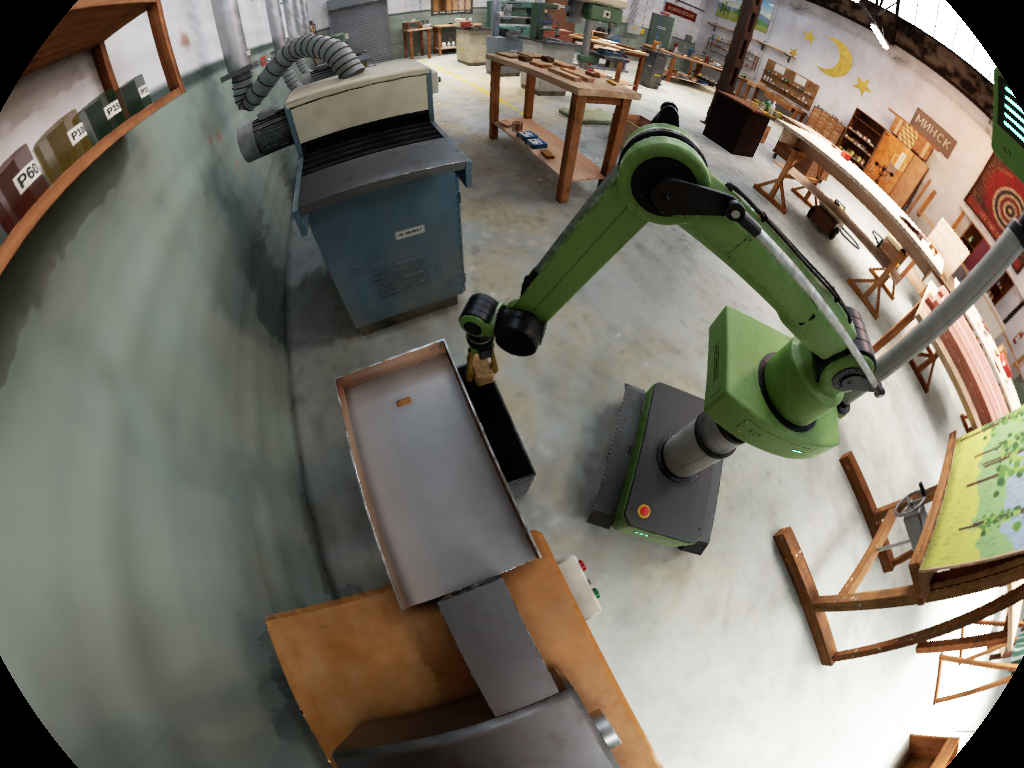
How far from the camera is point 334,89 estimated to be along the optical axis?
78.6 centimetres

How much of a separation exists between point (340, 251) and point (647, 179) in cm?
119.0

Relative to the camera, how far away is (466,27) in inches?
173.09

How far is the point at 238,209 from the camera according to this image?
1.180 metres

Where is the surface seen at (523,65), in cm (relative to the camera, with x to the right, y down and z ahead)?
(8.3, -229.2, 177.6)

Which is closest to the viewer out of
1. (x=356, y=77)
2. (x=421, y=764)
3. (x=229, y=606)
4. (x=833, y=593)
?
(x=421, y=764)

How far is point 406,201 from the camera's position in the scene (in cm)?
112.1

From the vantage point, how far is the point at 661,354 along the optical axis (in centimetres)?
167.7

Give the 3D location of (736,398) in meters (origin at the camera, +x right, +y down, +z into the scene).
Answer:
(0.452, 0.029, 0.604)

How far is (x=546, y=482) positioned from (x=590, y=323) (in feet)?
2.782

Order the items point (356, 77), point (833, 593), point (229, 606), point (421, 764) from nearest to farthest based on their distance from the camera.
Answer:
point (421, 764) < point (229, 606) < point (356, 77) < point (833, 593)

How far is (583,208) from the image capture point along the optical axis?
21.14 inches

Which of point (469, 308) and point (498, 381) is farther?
point (498, 381)

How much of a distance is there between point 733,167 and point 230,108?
5023mm

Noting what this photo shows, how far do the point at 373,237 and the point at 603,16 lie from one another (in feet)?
12.268

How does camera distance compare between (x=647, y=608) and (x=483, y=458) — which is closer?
(x=483, y=458)

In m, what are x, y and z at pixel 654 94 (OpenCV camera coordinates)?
(2.827, -5.744, 4.841)

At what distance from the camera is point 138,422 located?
0.432m

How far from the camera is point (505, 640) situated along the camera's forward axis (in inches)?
15.32

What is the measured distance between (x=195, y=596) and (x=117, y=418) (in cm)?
39.6

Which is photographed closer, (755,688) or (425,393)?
(425,393)

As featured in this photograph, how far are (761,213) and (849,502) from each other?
212.4cm

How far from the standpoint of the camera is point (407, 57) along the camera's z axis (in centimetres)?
606.2
